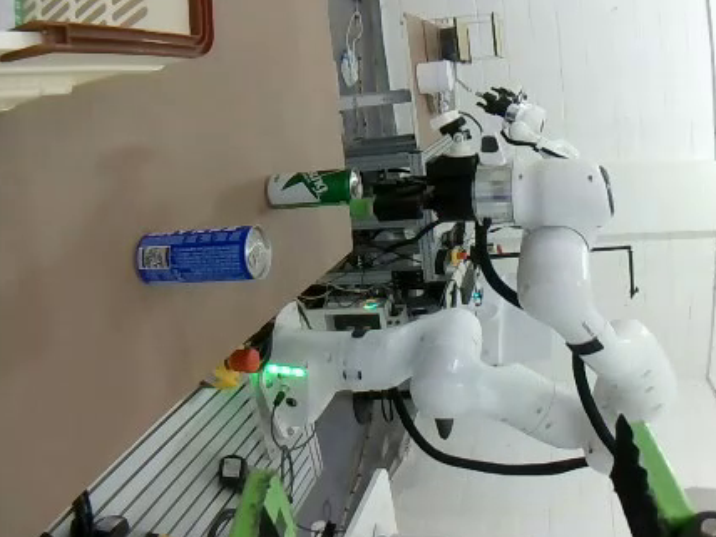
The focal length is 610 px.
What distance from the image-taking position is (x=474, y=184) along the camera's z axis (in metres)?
0.780

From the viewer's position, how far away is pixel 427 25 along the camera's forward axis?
2.760 metres

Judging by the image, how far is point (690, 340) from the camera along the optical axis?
4.172m

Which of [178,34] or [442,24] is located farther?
[442,24]

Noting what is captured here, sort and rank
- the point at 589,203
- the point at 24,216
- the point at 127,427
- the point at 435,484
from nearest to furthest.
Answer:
1. the point at 24,216
2. the point at 127,427
3. the point at 589,203
4. the point at 435,484

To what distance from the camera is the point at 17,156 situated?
44.0cm

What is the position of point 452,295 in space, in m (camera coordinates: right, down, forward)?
(0.476, 0.134, 3.035)

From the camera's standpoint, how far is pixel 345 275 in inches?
123.50

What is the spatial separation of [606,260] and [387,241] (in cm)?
210.6

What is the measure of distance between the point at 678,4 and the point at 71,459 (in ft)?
14.284

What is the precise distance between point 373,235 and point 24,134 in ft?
8.351

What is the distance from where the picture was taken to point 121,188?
57.0 centimetres

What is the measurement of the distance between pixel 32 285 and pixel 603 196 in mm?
652

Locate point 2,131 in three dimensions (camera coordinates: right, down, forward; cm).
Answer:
(-28.8, -11.1, 42.4)

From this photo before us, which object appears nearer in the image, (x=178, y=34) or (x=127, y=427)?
(x=178, y=34)

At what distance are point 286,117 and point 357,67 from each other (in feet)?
10.864

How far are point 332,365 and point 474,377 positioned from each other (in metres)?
0.259

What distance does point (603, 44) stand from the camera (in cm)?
380.4

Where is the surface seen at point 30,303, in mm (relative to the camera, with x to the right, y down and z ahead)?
(-273, 27, 455)

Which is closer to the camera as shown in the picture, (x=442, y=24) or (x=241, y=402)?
(x=241, y=402)

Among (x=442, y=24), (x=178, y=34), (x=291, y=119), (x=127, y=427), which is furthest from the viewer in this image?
(x=442, y=24)

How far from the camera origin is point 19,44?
0.222 m

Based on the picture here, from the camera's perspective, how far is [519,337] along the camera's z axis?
9.504ft
